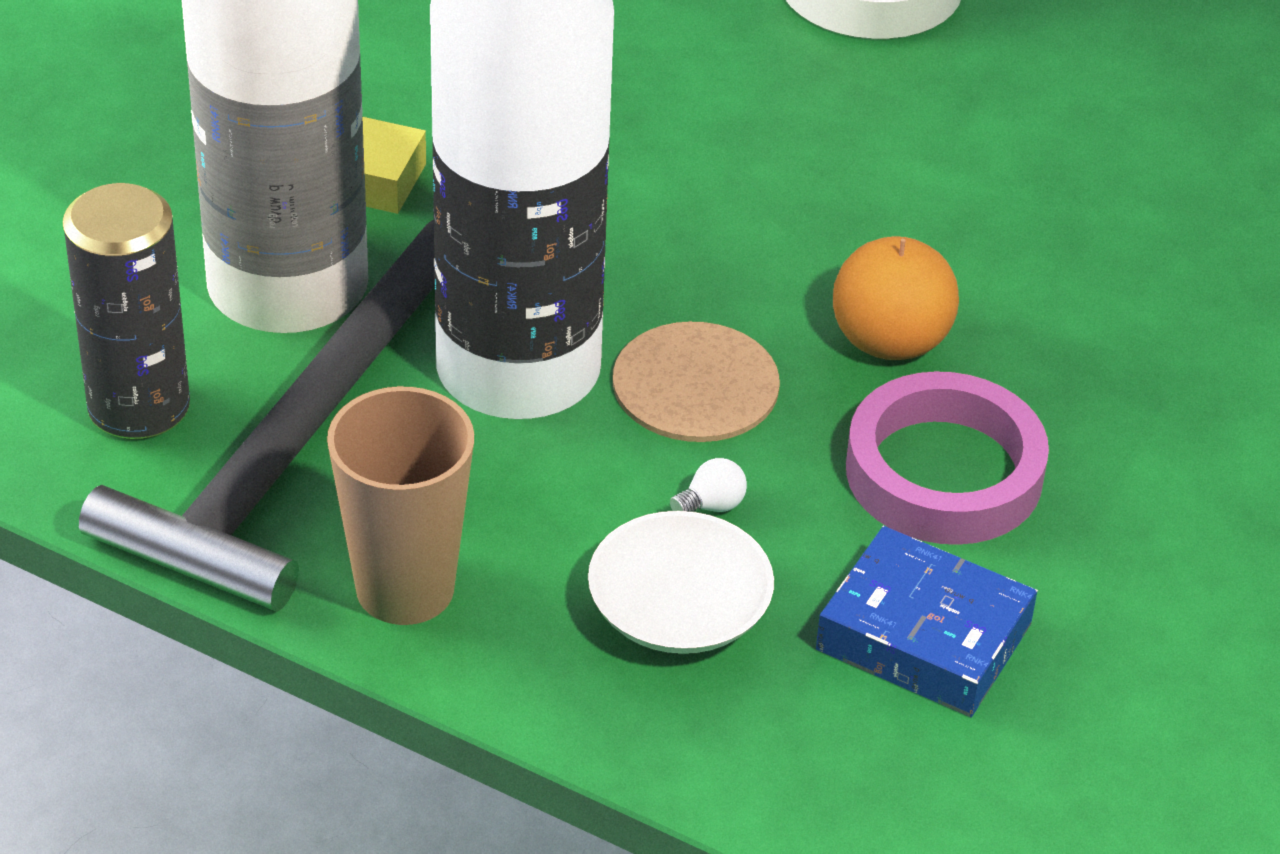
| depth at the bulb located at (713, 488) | 1.51 meters |
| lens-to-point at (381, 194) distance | 1.68 meters |
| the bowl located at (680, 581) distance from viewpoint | 1.48 meters |
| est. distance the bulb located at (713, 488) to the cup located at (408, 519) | 0.18 meters |
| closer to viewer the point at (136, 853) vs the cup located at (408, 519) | The cup located at (408, 519) |
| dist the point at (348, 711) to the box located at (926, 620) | 0.28 meters |
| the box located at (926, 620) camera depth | 1.44 meters |
